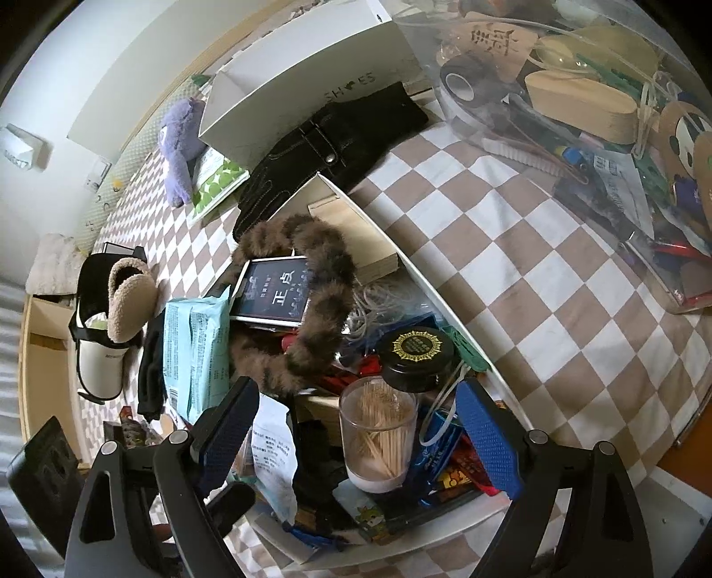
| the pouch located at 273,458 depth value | 181 millimeters |
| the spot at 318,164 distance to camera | 273 millimeters |
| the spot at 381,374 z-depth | 171 millimeters |
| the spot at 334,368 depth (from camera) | 206 millimeters |
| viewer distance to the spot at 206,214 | 363 millimeters |
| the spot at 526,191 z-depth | 198 millimeters |
